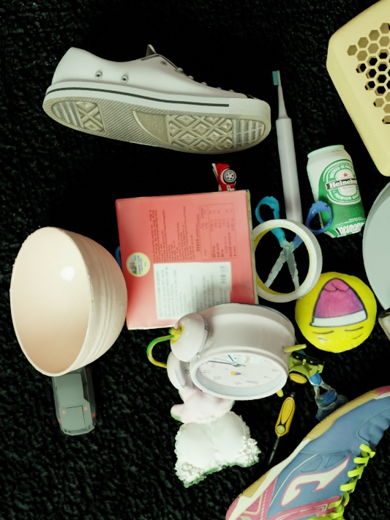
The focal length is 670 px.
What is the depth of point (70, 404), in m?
0.714
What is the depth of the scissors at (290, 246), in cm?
76.8
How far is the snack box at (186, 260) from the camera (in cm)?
73.5
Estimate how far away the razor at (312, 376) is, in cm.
77.8
